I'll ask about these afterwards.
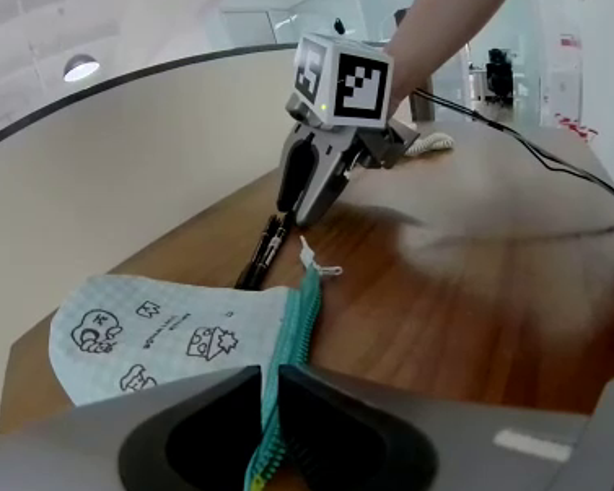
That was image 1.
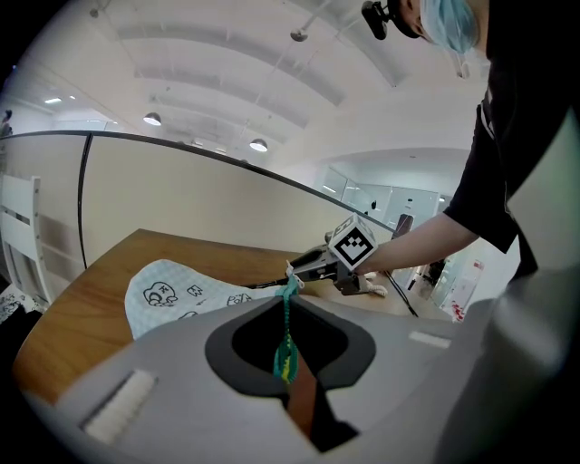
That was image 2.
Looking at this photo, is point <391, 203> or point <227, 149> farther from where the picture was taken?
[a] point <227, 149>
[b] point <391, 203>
a
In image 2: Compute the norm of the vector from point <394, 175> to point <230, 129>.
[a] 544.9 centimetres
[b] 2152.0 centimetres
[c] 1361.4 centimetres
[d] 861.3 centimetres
a
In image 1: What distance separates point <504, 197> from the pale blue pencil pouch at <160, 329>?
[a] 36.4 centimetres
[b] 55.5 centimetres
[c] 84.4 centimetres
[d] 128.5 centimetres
a
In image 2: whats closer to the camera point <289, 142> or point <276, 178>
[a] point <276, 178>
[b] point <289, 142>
a
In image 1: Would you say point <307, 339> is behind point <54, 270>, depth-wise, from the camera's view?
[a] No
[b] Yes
a
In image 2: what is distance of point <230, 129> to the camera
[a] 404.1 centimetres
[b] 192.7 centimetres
a
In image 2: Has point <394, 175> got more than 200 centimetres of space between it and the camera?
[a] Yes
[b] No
a
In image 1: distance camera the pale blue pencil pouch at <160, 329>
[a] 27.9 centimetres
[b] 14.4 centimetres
b
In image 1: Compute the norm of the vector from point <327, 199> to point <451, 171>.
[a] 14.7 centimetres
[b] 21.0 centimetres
b
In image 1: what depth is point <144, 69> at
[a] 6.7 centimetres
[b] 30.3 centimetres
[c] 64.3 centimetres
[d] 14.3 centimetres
b
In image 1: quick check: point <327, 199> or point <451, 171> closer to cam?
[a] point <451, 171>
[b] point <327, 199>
b
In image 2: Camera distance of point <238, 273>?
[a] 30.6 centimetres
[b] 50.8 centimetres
a
